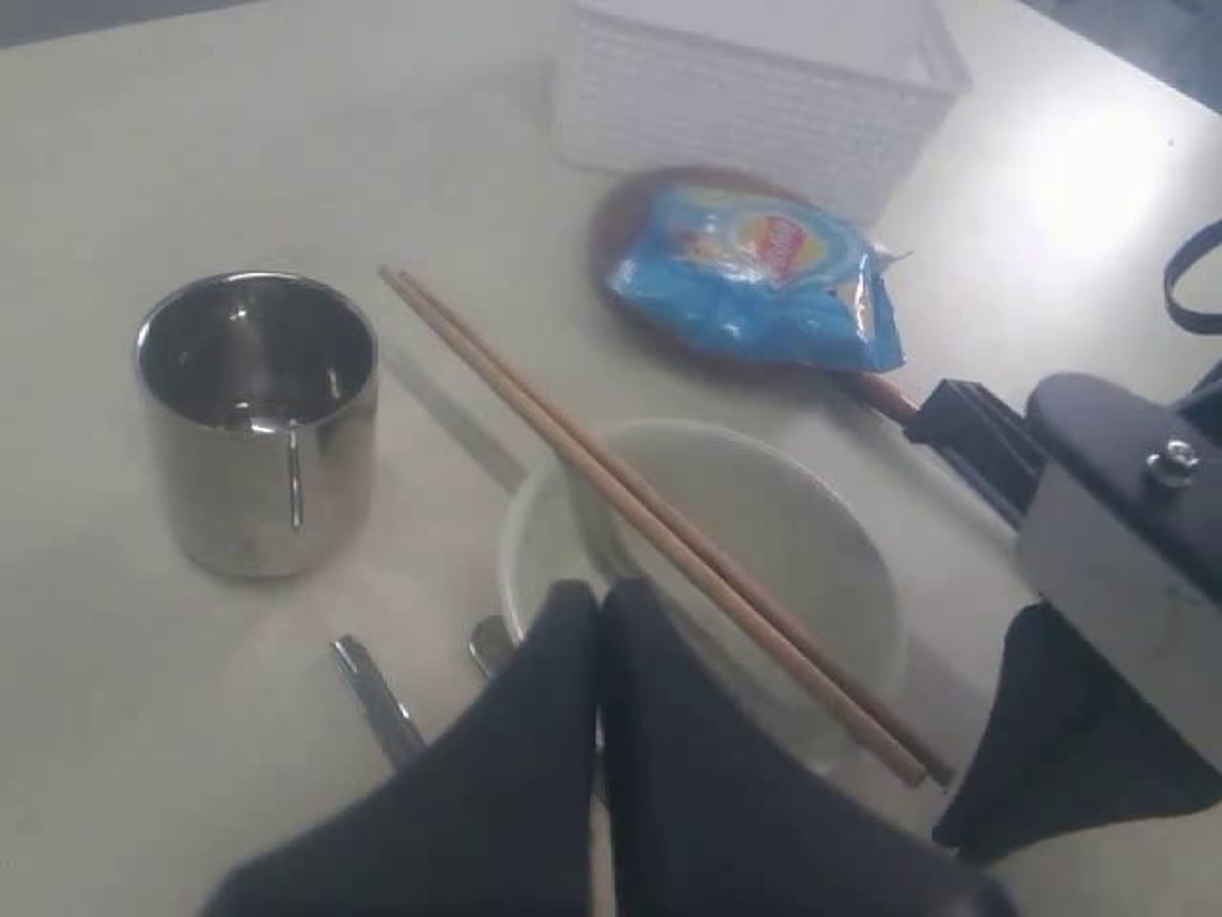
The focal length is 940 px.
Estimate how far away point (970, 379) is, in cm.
50.1
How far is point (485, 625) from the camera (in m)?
0.344
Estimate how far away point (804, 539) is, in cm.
36.1
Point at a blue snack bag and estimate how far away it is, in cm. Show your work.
Location: (757, 277)
Endpoints: (622, 257), (888, 299)
Span in the image = sqrt((888 - 622)^2 + (299 - 257)^2) = 269 px
True span: about 12.4 cm
Distance from the camera = focal length * true span / span in the image = 940 * 12.4 / 269 = 43.3 cm
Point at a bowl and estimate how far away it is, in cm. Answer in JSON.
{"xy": [760, 507], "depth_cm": 36.6}
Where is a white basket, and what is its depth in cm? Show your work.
Location: (821, 96)
Endpoints: (554, 112), (946, 112)
Span in the image = 946 - 554 = 392 px
True span: about 21.3 cm
Distance from the camera = focal length * true span / span in the image = 940 * 21.3 / 392 = 51.1 cm
